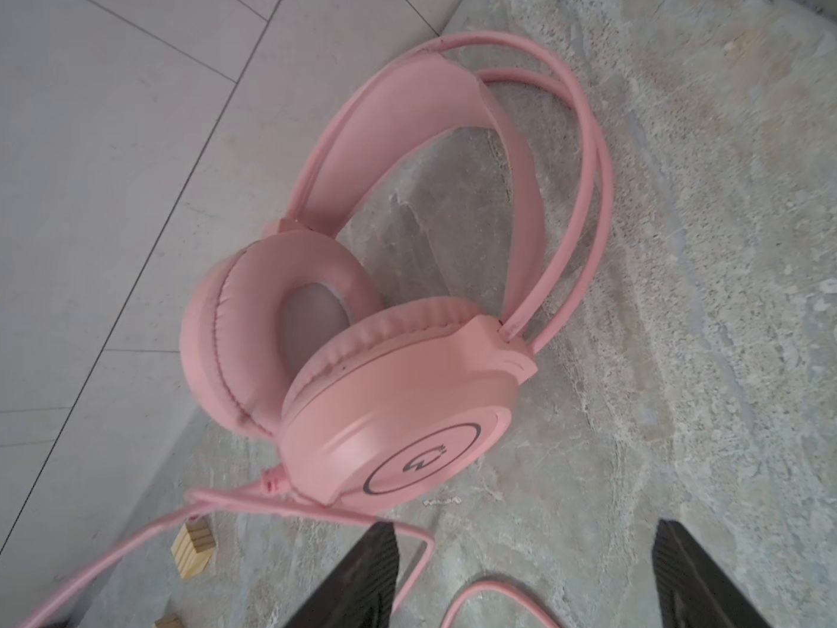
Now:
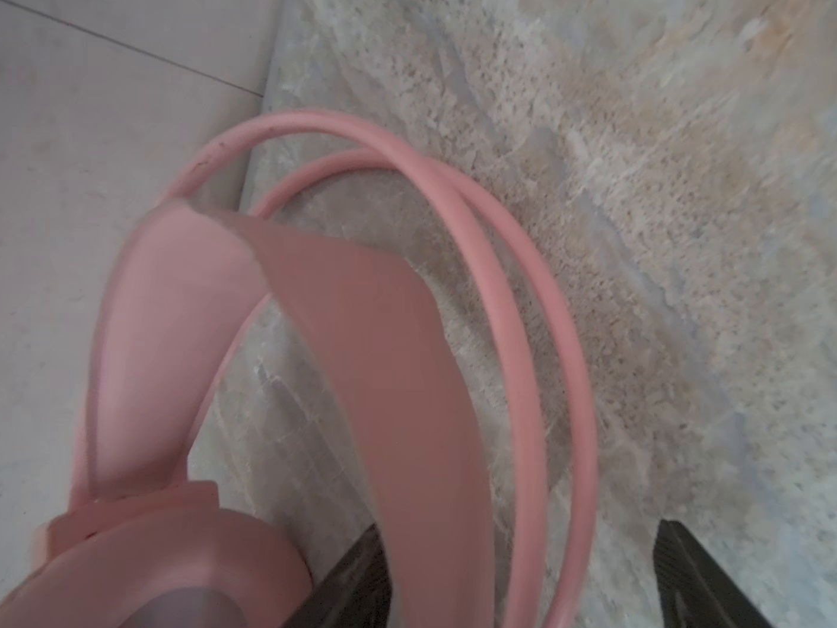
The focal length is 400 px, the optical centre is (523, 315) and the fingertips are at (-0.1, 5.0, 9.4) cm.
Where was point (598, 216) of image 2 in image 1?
[636, 123]
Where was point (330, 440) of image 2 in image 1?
[434, 243]
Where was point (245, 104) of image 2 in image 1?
[427, 36]
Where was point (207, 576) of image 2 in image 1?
[347, 289]
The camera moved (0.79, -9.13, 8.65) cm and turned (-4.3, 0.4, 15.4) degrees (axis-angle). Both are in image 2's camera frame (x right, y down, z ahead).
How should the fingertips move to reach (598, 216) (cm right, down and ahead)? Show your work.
Match in image 1: (636, 123)
Lens distortion: small, but non-square pixels can throw off triangulation
Depth ≈ 10.5 cm
Right of the camera ≈ 2.0 cm
Down from the camera ≈ -2.4 cm
From the fingertips = (right, down, depth) - fingertips = (2.0, -2.4, 10.5) - (-0.1, 5.0, 9.4) = (2.1, -7.4, 1.1) cm
Between the fingers? no
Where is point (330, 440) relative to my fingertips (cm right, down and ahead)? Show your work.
Match in image 1: (434, 243)
Lens distortion: small, but non-square pixels can throw off triangulation
Depth ≈ 16.2 cm
Right of the camera ≈ -7.8 cm
Down from the camera ≈ 4.7 cm
From the fingertips = (right, down, depth) - fingertips = (-7.8, 4.7, 16.2) - (-0.1, 5.0, 9.4) = (-7.7, -0.3, 6.8) cm
Between the fingers? no
